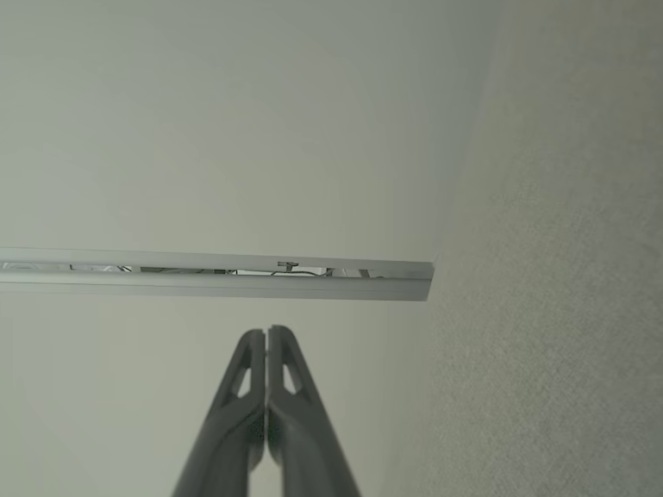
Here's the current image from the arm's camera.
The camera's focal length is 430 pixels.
the surface at (525, 389) z-depth - 22.0 cm
nearer the camera, the surface at (372, 0) or the surface at (343, 357) - the surface at (372, 0)
the surface at (87, 359) distance from viewpoint - 69.1 cm
the surface at (158, 474) depth value - 80.5 cm
